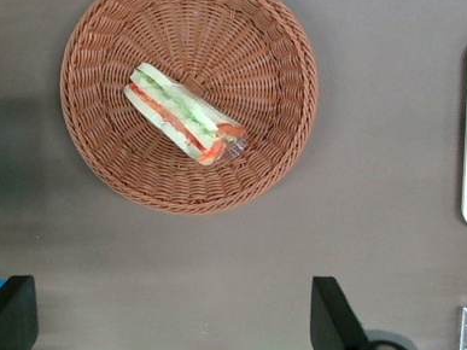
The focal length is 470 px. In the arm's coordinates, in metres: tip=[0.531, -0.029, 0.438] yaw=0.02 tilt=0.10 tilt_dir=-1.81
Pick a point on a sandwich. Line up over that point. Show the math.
Sandwich: pixel (184, 112)
Where the gripper would land: (208, 87)
Error right in the image ≈ -0.024 m
Error up in the image ≈ -0.014 m
Image right, in the arm's axes = (cos(yaw), sin(yaw)) = (cos(0.02), sin(0.02)) = (1.000, 0.020)
Image up, in the arm's axes = (-sin(yaw), cos(yaw)) = (-0.020, 1.000)
Move = error right × image right + error up × image up = -0.024 × (1.000, 0.020) + (-0.014) × (-0.020, 1.000) = (-0.024, -0.014) m
Target = tip + move = (0.531, -0.029) + (-0.024, -0.014) = (0.507, -0.043) m
Length of the move = √((-0.024)² + (-0.014)²) = 0.028 m
Lined up before moving (within 0.02 m)? 0.028 ≥ 0.02, so no
